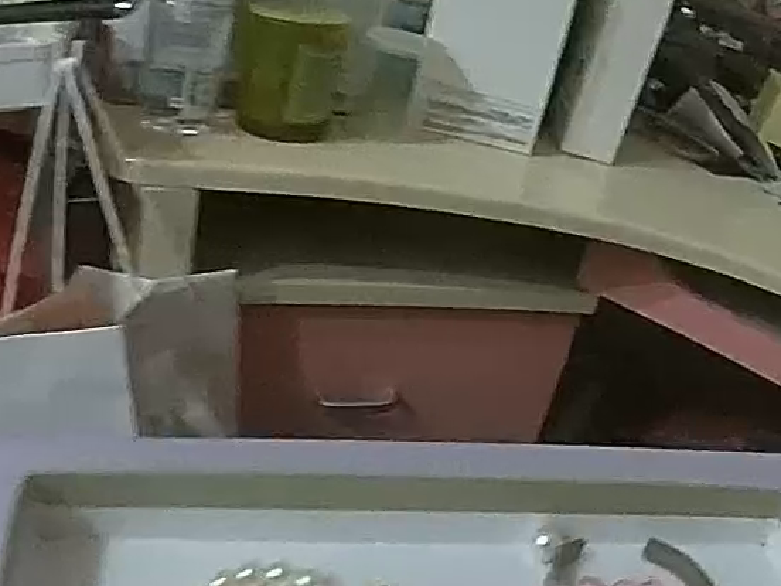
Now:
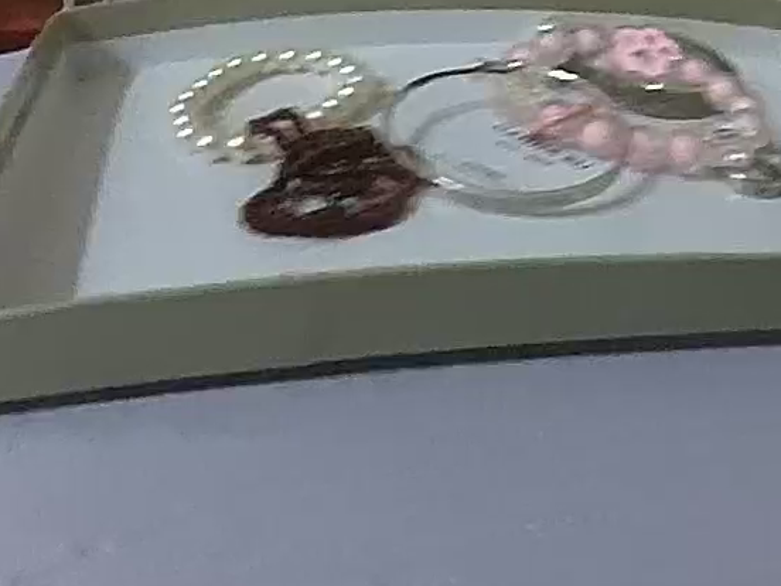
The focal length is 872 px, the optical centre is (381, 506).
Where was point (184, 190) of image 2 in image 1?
out of view
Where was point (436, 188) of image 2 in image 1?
out of view
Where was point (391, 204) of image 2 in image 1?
out of view
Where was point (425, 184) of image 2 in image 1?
out of view
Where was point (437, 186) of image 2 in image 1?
out of view
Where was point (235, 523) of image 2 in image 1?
out of view
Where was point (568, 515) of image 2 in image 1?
out of view
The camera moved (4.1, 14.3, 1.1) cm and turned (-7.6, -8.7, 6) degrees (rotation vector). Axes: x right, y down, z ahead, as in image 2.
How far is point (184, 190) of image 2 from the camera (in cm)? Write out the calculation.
In image 1: out of view, so can't triangulate
Estimated depth ≈ 22.5 cm
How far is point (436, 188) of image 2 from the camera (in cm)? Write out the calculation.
In image 1: out of view, so can't triangulate
Estimated depth ≈ 22.3 cm
